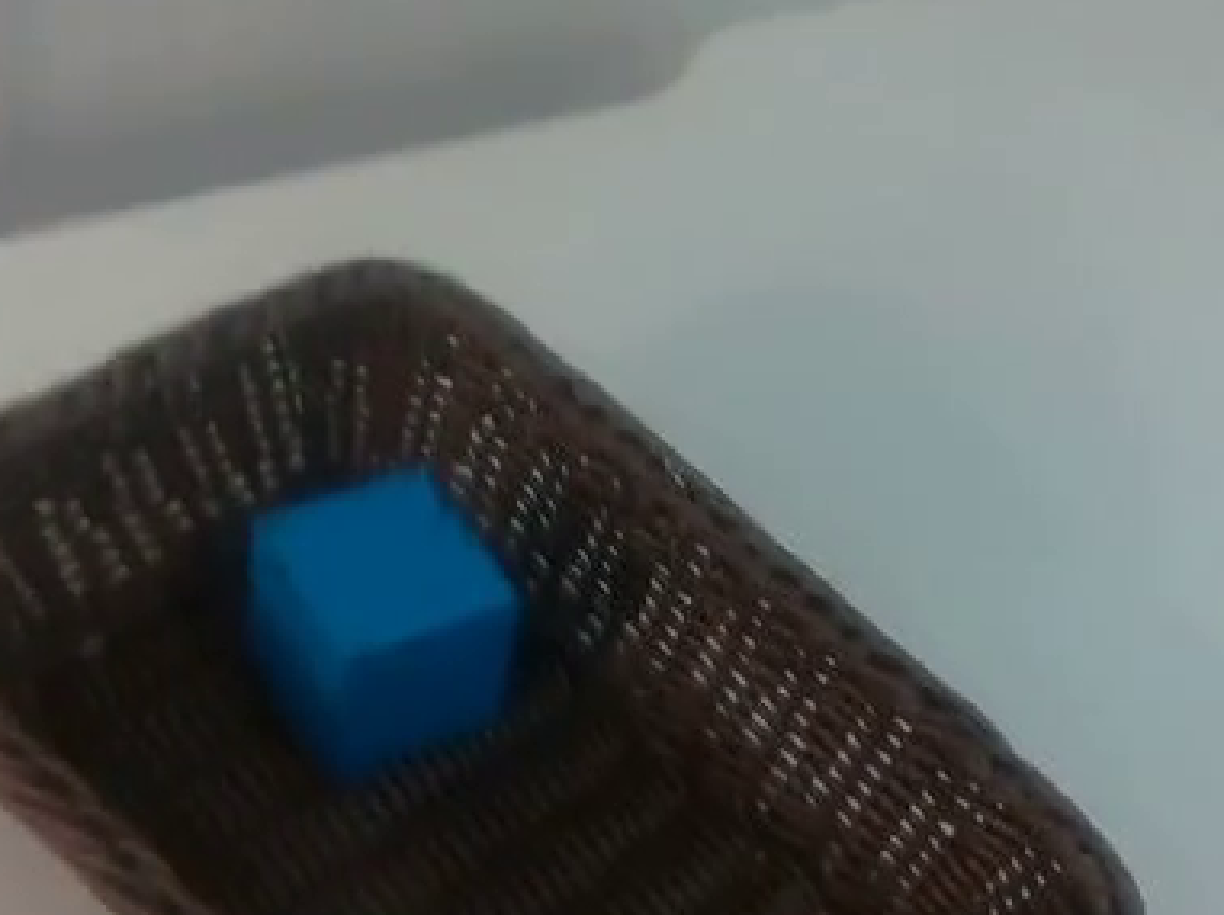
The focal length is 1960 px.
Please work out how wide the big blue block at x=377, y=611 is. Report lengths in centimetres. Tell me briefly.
The span of the big blue block at x=377, y=611 from edge to edge is 6.9 centimetres.

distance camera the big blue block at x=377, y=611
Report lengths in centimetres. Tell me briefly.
The camera is separated from the big blue block at x=377, y=611 by 47.8 centimetres.

